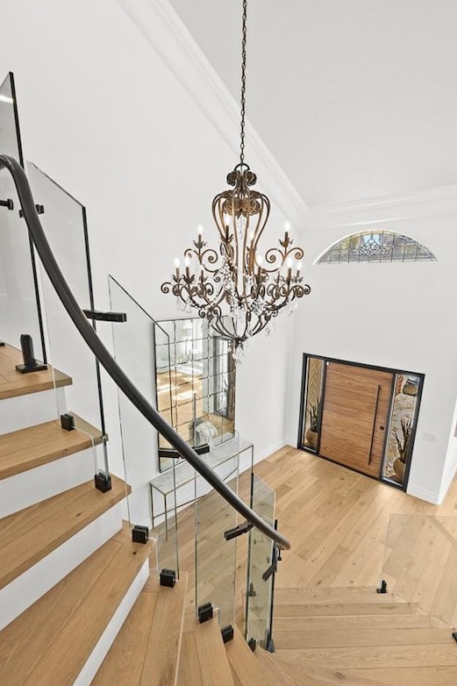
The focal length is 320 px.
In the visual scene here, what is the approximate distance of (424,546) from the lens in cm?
358

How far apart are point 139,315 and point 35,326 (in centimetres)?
149

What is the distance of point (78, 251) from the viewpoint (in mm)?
1864

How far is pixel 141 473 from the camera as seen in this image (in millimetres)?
3016

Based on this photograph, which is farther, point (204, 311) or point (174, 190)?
point (174, 190)

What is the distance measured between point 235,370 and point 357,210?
9.57ft

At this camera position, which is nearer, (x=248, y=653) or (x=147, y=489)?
(x=248, y=653)

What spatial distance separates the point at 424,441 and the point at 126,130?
514 cm

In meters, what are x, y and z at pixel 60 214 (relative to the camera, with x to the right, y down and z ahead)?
(-0.87, -0.66, 1.74)

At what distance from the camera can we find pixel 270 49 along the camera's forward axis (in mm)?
3150

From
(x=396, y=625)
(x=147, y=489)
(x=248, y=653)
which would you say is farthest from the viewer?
(x=147, y=489)

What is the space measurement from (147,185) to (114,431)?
8.00 ft

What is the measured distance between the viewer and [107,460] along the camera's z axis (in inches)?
57.1

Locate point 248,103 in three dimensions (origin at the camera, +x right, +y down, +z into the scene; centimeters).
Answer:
(23, -265, 378)

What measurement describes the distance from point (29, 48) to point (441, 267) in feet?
15.2

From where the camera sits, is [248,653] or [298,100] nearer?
[248,653]

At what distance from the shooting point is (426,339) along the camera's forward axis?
4.31 meters

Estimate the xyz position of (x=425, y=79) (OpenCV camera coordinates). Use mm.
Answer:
(1721, -2277, 2916)

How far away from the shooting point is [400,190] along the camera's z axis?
423 cm

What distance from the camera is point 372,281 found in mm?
4770

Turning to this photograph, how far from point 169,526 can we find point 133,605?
4.74 ft

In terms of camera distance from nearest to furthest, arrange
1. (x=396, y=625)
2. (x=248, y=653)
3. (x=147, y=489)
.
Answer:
1. (x=248, y=653)
2. (x=396, y=625)
3. (x=147, y=489)

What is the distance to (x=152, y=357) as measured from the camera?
349 cm
